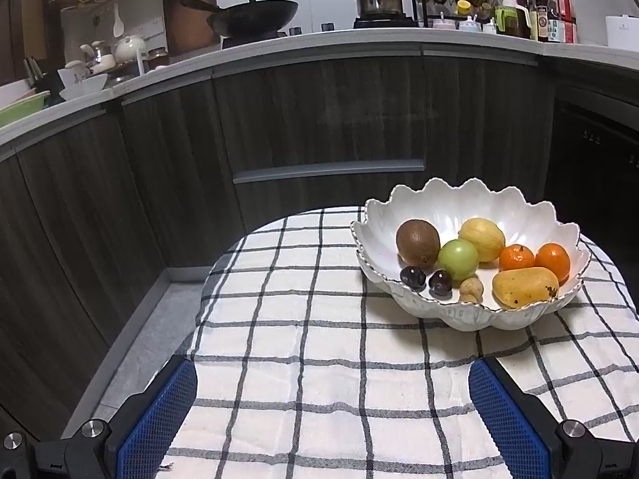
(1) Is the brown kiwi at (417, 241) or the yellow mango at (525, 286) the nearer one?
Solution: the yellow mango
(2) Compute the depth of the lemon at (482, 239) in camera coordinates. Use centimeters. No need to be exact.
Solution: 37 cm
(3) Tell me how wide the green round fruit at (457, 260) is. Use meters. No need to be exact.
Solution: 0.05 m
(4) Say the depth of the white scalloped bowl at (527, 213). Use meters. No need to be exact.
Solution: 0.41 m
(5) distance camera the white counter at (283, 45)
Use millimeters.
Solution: 731 mm
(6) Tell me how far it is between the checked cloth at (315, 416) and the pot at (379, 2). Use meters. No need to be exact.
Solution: 1.15 m
